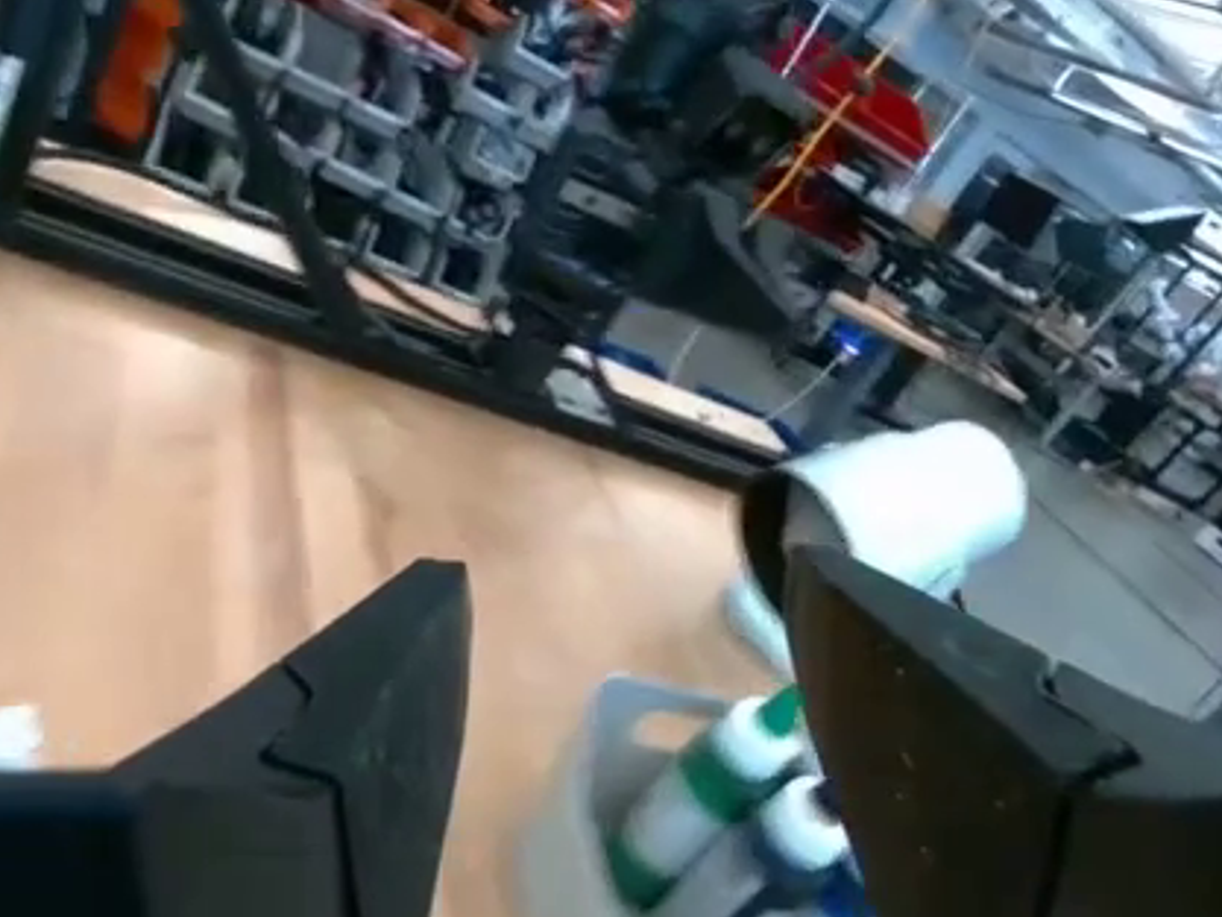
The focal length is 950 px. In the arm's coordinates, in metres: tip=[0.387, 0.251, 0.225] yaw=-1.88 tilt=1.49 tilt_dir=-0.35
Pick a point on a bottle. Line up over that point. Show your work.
Bottle: at (722, 777)
Where the gripper would land: below the image
Offset right in the image ≈ 0.141 m
Offset up in the image ≈ 0.163 m
Image right, in the arm's axes = (cos(yaw), sin(yaw)) = (cos(-1.88), sin(-1.88)) = (-0.304, -0.953)
Image up, in the arm's axes = (-sin(yaw), cos(yaw)) = (0.953, -0.304)
Move = offset right × image right + offset up × image up = 0.141 × (-0.304, -0.953) + 0.163 × (0.953, -0.304) = (0.112, -0.184) m
Target = tip + move = (0.387, 0.251) + (0.112, -0.184) = (0.499, 0.067) m
Length of the move = √(0.112² + (-0.184)²) = 0.215 m
Already lined up (within 0.02 m)? 0.215 ≥ 0.02, so no
